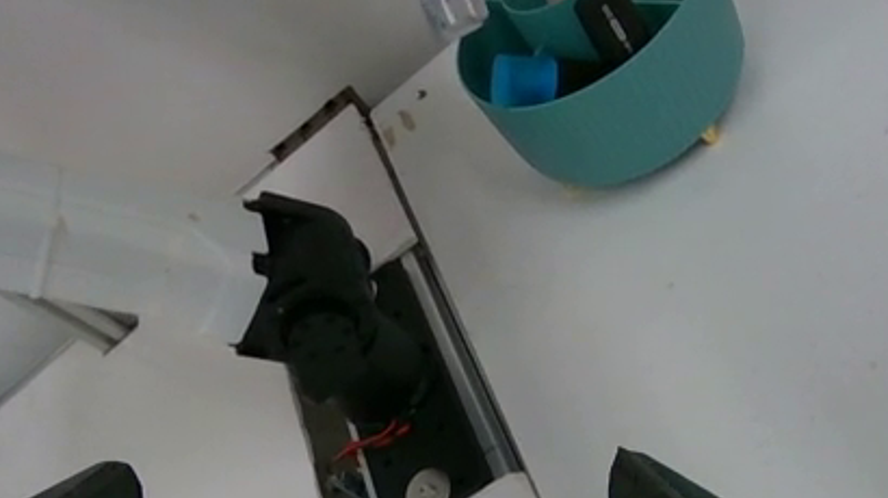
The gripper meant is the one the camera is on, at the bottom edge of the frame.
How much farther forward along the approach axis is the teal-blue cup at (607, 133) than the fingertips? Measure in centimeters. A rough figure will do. 30
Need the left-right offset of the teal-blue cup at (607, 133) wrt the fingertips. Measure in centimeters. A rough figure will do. 12 right
